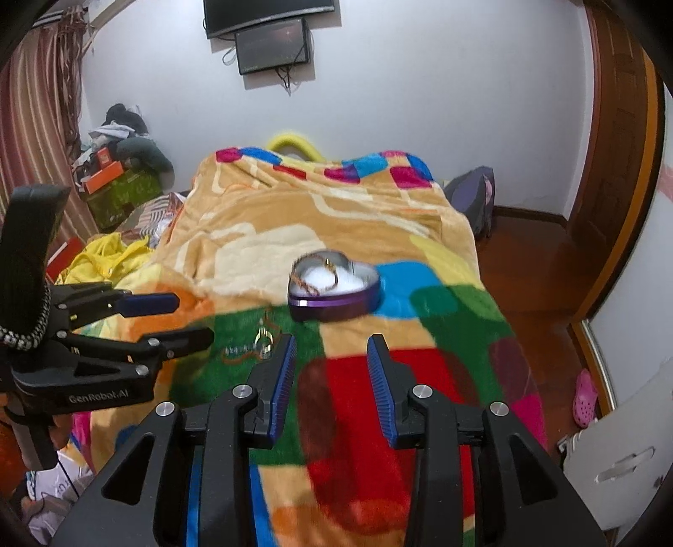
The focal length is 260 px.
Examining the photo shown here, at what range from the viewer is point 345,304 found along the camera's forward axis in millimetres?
254

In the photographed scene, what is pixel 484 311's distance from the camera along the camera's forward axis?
26.8cm

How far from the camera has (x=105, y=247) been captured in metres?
0.571

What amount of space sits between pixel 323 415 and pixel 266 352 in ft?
0.283

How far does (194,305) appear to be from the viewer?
305mm

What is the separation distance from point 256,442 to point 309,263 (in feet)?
0.847

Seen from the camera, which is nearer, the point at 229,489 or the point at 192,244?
the point at 229,489

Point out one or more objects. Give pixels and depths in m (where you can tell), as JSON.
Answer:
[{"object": "beaded bracelet", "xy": [318, 274]}, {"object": "purple heart-shaped tin", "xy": [334, 290]}, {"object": "dark backpack", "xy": [470, 197], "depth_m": 1.200}]

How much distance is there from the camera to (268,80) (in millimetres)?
1120

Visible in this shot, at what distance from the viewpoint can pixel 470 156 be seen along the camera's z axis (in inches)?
50.28

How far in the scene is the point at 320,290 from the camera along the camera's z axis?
27.7 centimetres

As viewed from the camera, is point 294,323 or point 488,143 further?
point 488,143

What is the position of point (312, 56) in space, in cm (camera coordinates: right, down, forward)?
(-8.3, -118.4, 101.2)

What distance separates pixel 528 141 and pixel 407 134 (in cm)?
83.3

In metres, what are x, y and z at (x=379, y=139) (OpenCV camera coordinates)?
(0.293, -0.793, 1.313)

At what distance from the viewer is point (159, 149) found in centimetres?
140.8

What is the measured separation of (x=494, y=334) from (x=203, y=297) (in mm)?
356

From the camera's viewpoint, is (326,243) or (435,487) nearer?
(435,487)
